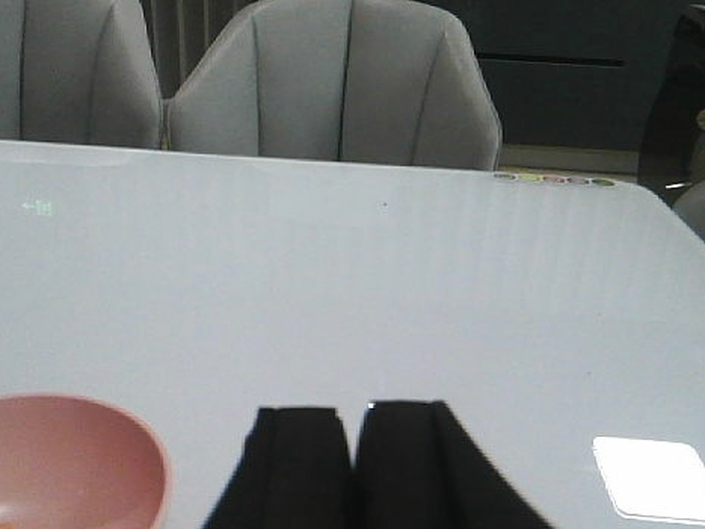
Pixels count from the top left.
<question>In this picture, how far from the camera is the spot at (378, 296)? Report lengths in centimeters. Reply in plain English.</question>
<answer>The spot at (378, 296) lies at roughly 57 cm from the camera.</answer>
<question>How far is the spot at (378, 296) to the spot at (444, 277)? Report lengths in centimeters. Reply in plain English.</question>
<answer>A straight line from the spot at (378, 296) to the spot at (444, 277) would be 7 cm long.</answer>
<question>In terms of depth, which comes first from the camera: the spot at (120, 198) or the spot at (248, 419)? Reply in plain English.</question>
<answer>Of the spot at (248, 419) and the spot at (120, 198), the one nearer the lens is the spot at (248, 419).</answer>
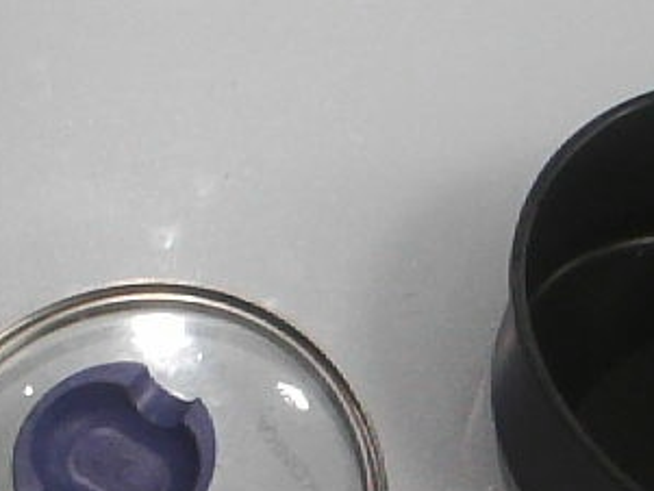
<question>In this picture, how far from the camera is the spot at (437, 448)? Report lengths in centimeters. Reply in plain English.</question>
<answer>The spot at (437, 448) lies at roughly 38 cm from the camera.</answer>
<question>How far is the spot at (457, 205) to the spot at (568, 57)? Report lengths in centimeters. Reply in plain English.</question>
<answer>A straight line from the spot at (457, 205) to the spot at (568, 57) would be 10 cm long.</answer>
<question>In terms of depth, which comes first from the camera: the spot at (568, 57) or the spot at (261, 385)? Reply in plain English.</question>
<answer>Of the spot at (261, 385) and the spot at (568, 57), the one nearer the lens is the spot at (261, 385).</answer>
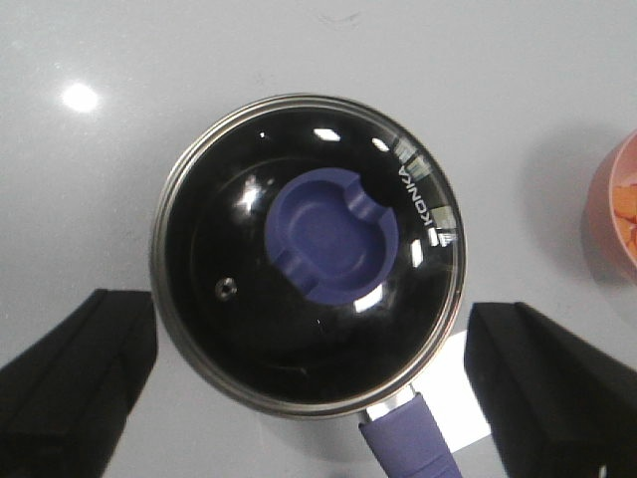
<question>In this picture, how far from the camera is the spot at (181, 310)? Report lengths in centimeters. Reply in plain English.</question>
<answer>The spot at (181, 310) lies at roughly 25 cm from the camera.</answer>
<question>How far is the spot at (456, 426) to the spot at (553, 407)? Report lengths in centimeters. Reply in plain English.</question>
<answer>A straight line from the spot at (456, 426) to the spot at (553, 407) would be 30 cm long.</answer>
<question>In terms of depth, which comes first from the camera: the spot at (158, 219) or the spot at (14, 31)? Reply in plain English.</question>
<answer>Of the spot at (14, 31) and the spot at (158, 219), the one nearer the lens is the spot at (158, 219).</answer>
